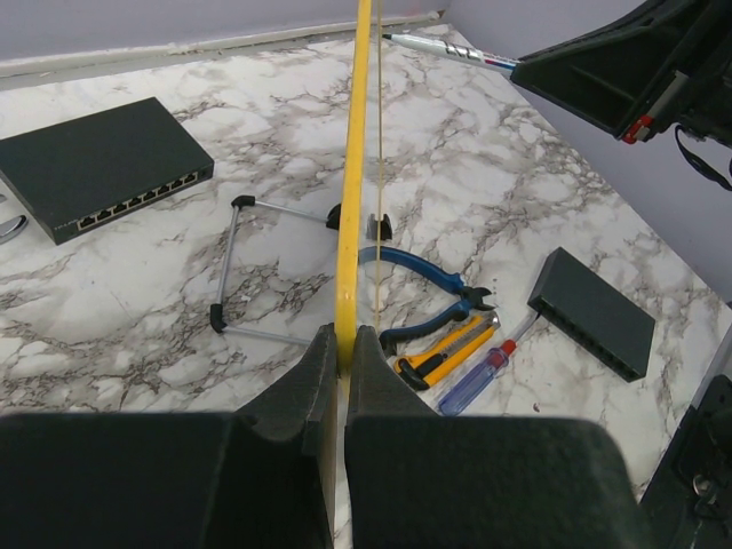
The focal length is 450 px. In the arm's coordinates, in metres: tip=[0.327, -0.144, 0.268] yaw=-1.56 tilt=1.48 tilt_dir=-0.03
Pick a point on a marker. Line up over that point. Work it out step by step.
Marker: at (440, 48)
Where the gripper would land: (252, 476)
Error right in the picture ~ 0.061 m
Error up in the picture ~ 0.229 m
Picture right, in the arm's axes = (cos(yaw), sin(yaw)) = (cos(-1.56), sin(-1.56)) = (0.011, -1.000)
Picture up, in the arm's axes = (-sin(yaw), cos(yaw)) = (1.000, 0.011)
Move = error right * picture right + error up * picture up = 0.061 * (0.011, -1.000) + 0.229 * (1.000, 0.011) = (0.230, -0.058) m
Goal = tip + move = (0.327, -0.144) + (0.230, -0.058) = (0.557, -0.202) m
Distance to move = sqrt(0.230**2 + (-0.058)**2) = 0.237 m
Lined up before moving (within 0.02 m)? 0.237 >= 0.02, so no
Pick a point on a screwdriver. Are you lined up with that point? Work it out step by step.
Screwdriver: at (471, 386)
Where the gripper would land: (252, 476)
Error right in the picture ~ 0.199 m
Error up in the picture ~ 0.093 m
Picture right, in the arm's axes = (cos(yaw), sin(yaw)) = (cos(-1.56), sin(-1.56)) = (0.011, -1.000)
Picture up, in the arm's axes = (-sin(yaw), cos(yaw)) = (1.000, 0.011)
Move = error right * picture right + error up * picture up = 0.199 * (0.011, -1.000) + 0.093 * (1.000, 0.011) = (0.095, -0.198) m
Goal = tip + move = (0.327, -0.144) + (0.095, -0.198) = (0.422, -0.342) m
Distance to move = sqrt(0.095**2 + (-0.198)**2) = 0.220 m
Lined up (within 0.02 m)? 0.220 >= 0.02, so no
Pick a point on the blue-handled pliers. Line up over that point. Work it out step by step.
Blue-handled pliers: at (451, 283)
Where the gripper would land: (252, 476)
Error right in the picture ~ 0.185 m
Error up in the picture ~ 0.207 m
Picture right, in the arm's axes = (cos(yaw), sin(yaw)) = (cos(-1.56), sin(-1.56)) = (0.011, -1.000)
Picture up, in the arm's axes = (-sin(yaw), cos(yaw)) = (1.000, 0.011)
Move = error right * picture right + error up * picture up = 0.185 * (0.011, -1.000) + 0.207 * (1.000, 0.011) = (0.209, -0.183) m
Goal = tip + move = (0.327, -0.144) + (0.209, -0.183) = (0.536, -0.327) m
Distance to move = sqrt(0.209**2 + (-0.183)**2) = 0.278 m
Lined up before moving (within 0.02 m)? 0.278 >= 0.02, so no
